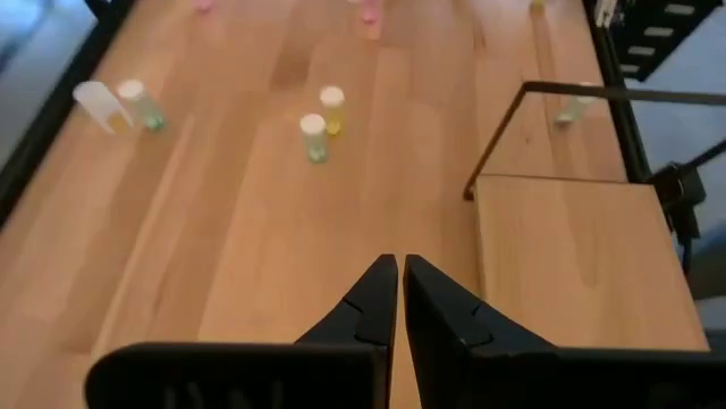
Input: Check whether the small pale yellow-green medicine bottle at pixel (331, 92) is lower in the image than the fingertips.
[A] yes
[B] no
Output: B
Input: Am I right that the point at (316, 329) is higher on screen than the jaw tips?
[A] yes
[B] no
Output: B
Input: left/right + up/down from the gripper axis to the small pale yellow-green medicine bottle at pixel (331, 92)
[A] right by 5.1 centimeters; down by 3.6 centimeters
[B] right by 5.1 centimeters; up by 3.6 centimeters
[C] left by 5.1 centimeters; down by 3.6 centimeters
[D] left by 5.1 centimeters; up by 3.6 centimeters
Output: D
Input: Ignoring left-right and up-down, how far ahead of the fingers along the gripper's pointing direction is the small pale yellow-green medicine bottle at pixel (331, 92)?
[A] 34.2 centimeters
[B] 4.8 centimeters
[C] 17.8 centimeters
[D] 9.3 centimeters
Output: A
